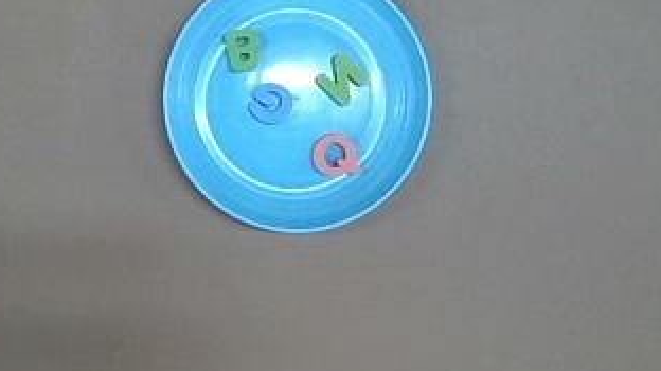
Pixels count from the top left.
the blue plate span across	7.7in
